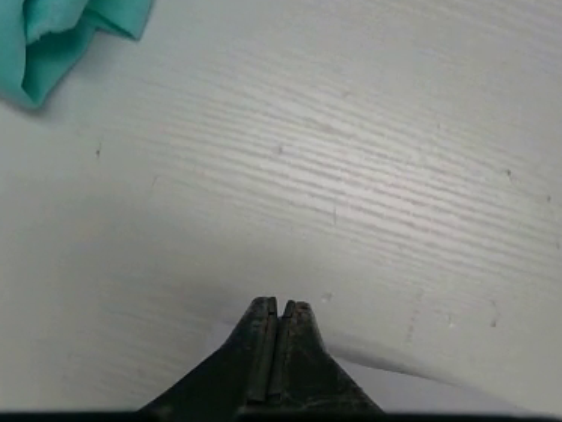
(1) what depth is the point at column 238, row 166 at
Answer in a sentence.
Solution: The range from the camera to the point at column 238, row 166 is 235 mm.
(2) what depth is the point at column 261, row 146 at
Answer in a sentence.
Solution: The range from the camera to the point at column 261, row 146 is 235 mm.
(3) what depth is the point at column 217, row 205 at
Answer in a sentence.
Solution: The range from the camera to the point at column 217, row 205 is 234 mm.
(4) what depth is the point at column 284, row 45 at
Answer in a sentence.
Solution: The range from the camera to the point at column 284, row 45 is 236 mm.
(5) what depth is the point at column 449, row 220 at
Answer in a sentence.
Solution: The range from the camera to the point at column 449, row 220 is 232 mm.
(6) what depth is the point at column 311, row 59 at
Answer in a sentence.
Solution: The range from the camera to the point at column 311, row 59 is 235 mm.
